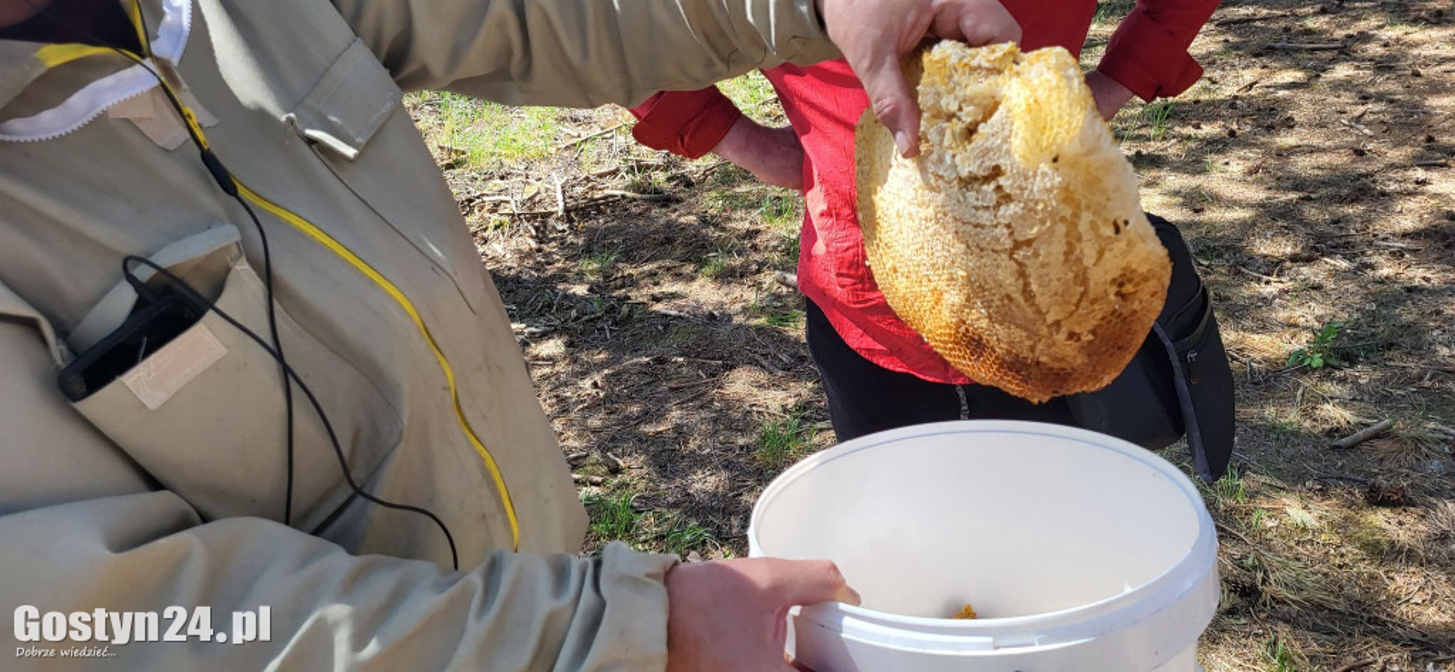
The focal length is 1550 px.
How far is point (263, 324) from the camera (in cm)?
99.3
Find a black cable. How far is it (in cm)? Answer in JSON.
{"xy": [296, 380], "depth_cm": 99.9}
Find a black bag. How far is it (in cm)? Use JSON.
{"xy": [1171, 375], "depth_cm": 143.5}
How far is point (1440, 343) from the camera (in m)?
2.130
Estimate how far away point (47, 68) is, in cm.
93.6
